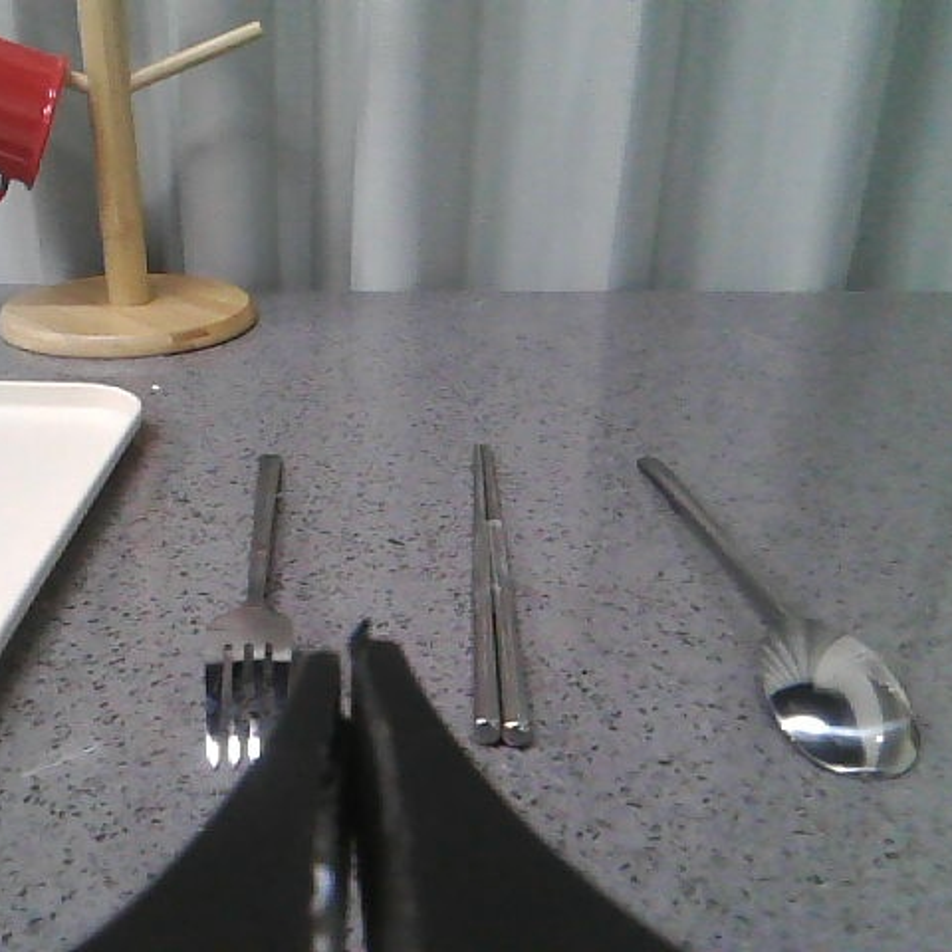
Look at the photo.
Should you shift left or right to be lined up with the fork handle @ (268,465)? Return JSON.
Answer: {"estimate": "left"}
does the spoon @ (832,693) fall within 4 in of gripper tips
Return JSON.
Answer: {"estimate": false}
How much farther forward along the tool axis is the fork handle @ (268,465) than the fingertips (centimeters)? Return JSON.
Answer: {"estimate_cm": 27.2}
